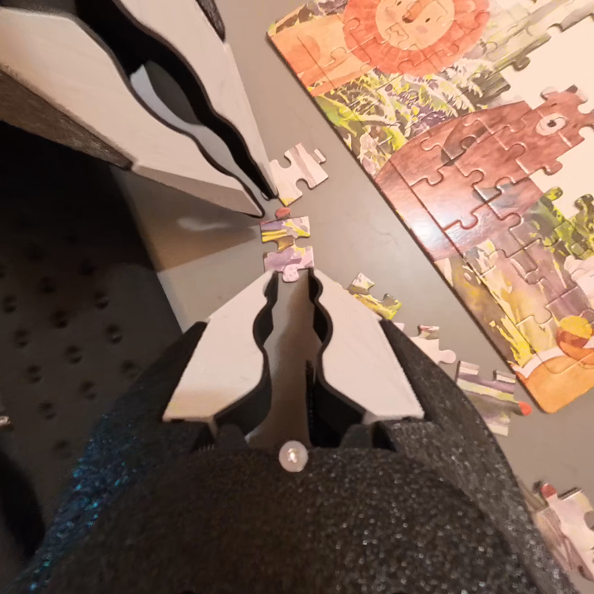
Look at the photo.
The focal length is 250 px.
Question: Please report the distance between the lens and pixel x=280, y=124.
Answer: I'd say 16.8 cm.

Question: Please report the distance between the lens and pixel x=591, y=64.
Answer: I'd say 16.1 cm.

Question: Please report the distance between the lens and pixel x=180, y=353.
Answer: I'd say 8.1 cm.

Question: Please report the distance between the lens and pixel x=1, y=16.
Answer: I'd say 6.6 cm.

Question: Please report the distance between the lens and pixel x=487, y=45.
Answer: I'd say 16.6 cm.

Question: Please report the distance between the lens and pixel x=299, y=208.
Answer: I'd say 16.2 cm.

